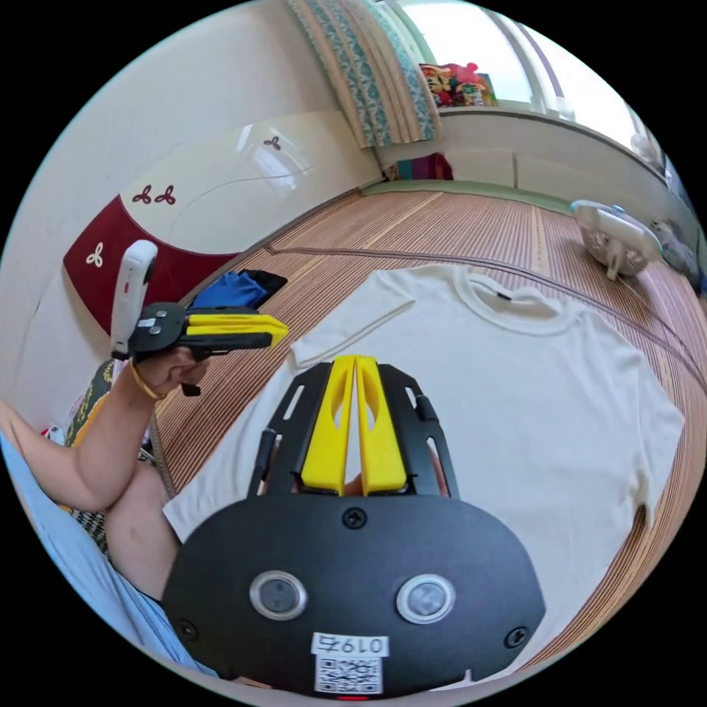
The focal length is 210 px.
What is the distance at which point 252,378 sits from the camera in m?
0.361

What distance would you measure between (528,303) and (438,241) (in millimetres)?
329

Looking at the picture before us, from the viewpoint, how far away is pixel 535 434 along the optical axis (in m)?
0.167

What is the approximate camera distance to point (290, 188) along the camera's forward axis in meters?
0.837

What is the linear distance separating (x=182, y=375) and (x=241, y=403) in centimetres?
13.2

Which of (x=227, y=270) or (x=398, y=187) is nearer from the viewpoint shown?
(x=227, y=270)

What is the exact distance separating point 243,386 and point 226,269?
0.700m

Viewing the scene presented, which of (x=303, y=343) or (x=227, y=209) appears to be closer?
(x=303, y=343)

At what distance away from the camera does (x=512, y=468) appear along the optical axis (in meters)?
0.159

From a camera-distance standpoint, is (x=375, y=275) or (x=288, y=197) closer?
(x=375, y=275)

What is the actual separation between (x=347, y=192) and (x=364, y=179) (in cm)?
22.5

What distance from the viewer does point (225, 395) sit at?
1.186ft

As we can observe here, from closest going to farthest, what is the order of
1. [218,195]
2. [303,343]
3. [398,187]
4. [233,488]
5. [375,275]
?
1. [233,488]
2. [303,343]
3. [375,275]
4. [218,195]
5. [398,187]

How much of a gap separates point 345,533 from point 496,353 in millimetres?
278

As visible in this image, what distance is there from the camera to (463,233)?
0.477 m

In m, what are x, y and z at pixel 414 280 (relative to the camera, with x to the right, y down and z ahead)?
(0.112, -0.148, 0.367)

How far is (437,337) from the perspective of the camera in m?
0.280

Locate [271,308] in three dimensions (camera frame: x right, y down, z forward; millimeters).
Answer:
(-222, -132, 508)

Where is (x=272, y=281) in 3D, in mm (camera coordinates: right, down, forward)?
(-254, -235, 580)

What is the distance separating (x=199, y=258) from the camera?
0.674m

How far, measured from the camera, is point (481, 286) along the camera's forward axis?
0.984 ft

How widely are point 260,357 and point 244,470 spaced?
0.732 ft

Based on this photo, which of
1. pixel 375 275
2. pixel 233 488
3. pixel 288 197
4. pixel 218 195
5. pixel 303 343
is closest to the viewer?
pixel 233 488
